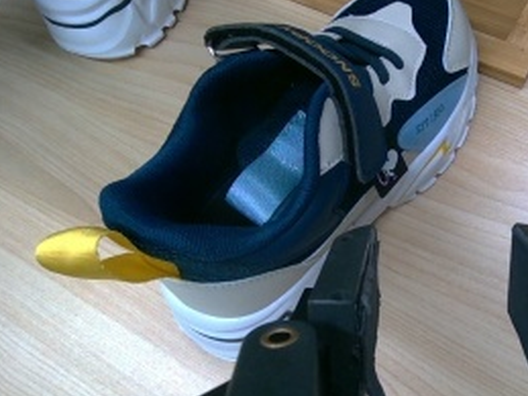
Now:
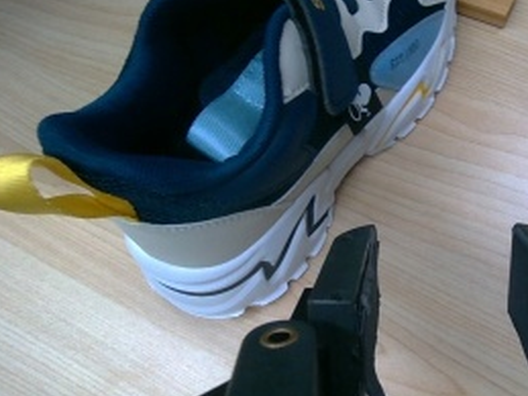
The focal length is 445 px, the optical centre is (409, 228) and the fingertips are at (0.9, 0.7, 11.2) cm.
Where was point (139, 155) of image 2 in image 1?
[188, 225]
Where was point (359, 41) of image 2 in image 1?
[389, 109]
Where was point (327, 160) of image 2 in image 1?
[353, 218]
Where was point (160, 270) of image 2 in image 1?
[193, 318]
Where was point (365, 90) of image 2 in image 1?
[393, 156]
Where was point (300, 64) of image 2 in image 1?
[337, 138]
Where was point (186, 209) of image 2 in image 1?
[226, 271]
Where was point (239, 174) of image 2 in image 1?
[276, 239]
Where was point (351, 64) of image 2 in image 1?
[382, 133]
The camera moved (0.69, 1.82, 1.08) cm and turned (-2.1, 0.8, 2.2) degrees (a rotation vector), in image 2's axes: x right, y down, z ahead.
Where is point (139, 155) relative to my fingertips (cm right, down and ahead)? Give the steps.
Match in image 1: (188, 225)
Lens distortion: small
Without the rotation = (188, 225) rotated by (2.1, -0.8, -2.2) degrees = (180, 217)
Shift in y = 217 - 155 = 62 px
Pixels from centre = 217 - 228 = -11 px
Depth = (focal length * move down - pixels from centre * move ahead) / shift = (445 * 1.82 - (-11) * 1.08) / 62 = (809.9 - (-11.88)) / 62 = 821.78 / 62 = 13.3 cm
Right of the camera = (x - centre x) * depth / focal length = (139 - 409) * 13.3 / 445 = -8.1 cm
Down from the camera = (y - centre y) * depth / focal length = (155 - 228) * 13.3 / 445 = -2.2 cm
Offset = (right, down, depth) - fingertips = (-8.1, -2.2, 13.3) - (0.9, 0.7, 11.2) = (-9.0, -2.9, 2.1) cm
Between the fingers? no
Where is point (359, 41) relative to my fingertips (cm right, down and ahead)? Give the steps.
Match in image 1: (389, 109)
Lens distortion: small
Without the rotation = (389, 109) rotated by (2.1, -0.8, -2.2) degrees = (378, 92)
Shift in y = 92 - 41 = 51 px
Pixels from centre = 92 - 228 = -136 px
Depth = (focal length * move down - pixels from centre * move ahead) / shift = (445 * 1.82 - (-136) * 1.08) / 51 = (809.9 - (-146.88)) / 51 = 956.78 / 51 = 18.8 cm
Right of the camera = (x - centre x) * depth / focal length = (359 - 409) * 18.8 / 445 = -2.1 cm
Down from the camera = (y - centre y) * depth / focal length = (41 - 228) * 18.8 / 445 = -7.9 cm
Offset = (right, down, depth) - fingertips = (-2.1, -7.9, 18.8) - (0.9, 0.7, 11.2) = (-3.0, -8.6, 7.6) cm
Between the fingers? no
